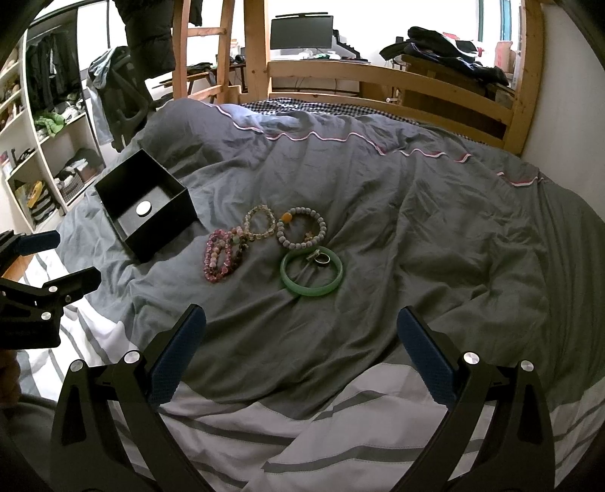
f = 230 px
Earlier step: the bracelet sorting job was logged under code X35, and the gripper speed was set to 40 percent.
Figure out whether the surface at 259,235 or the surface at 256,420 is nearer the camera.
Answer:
the surface at 256,420
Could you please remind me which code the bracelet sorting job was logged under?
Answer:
The bracelet sorting job was logged under code X35.
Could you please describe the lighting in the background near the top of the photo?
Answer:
Very bright and overexposed.
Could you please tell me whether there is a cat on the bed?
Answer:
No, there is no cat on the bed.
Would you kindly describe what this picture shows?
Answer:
A black gripper is positioned over a bed with grey bedding, on which lie several bracelets and an open black box, with a wooden bed frame and shelves in the background.
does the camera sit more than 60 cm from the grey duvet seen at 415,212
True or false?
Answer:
false
